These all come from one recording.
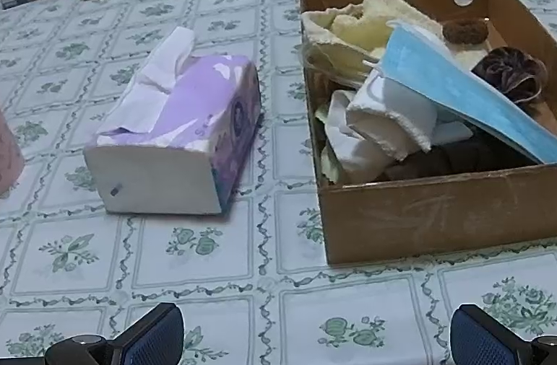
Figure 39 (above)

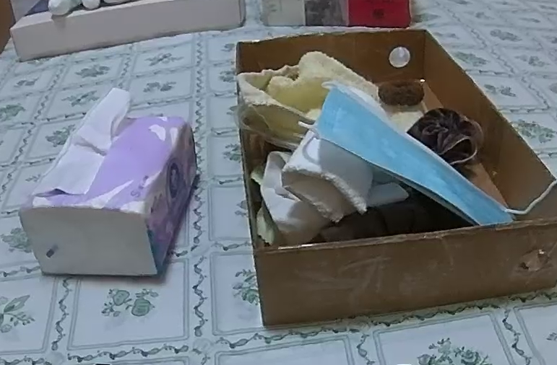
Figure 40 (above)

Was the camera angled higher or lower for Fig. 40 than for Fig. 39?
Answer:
higher
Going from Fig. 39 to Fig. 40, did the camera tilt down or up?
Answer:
up
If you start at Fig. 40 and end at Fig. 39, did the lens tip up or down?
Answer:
down
